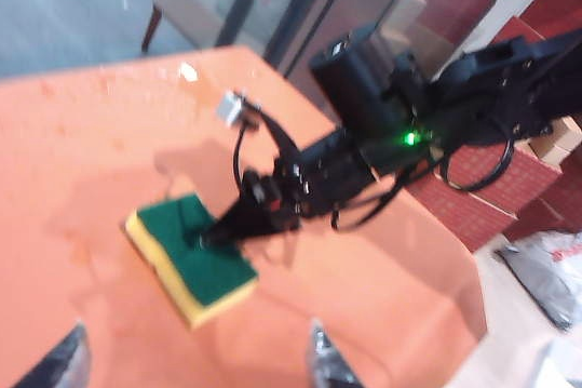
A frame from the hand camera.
Fingertips to the sponge at pixel (206,281): how far in metres? 0.304
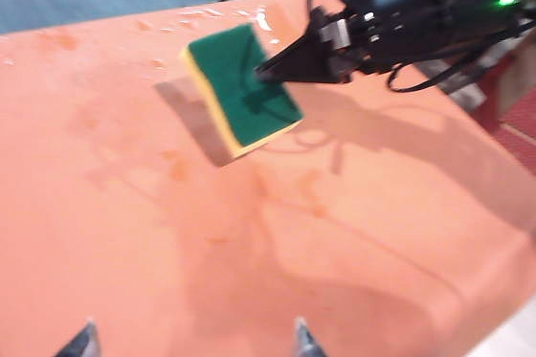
Fingertips to the sponge at pixel (252,110): how far in metres? 0.300
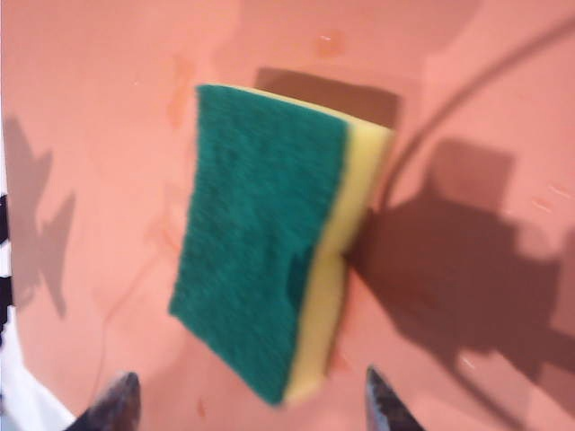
Fingertips to the sponge at pixel (286,170): how far in metres? 0.063
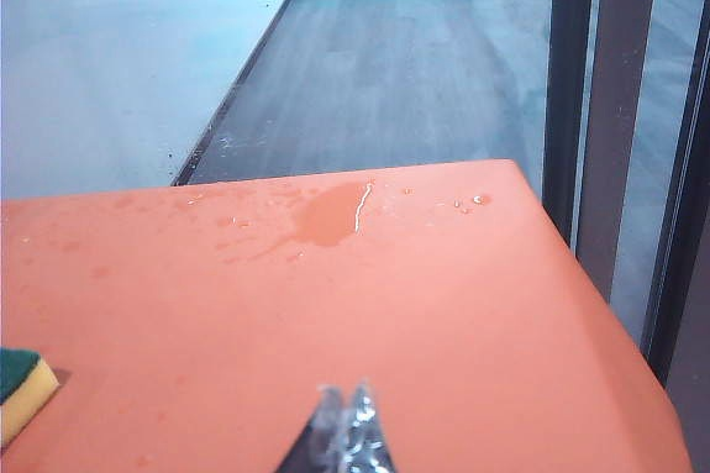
Fingertips to the sponge at pixel (29,383): how far in metres? 0.296
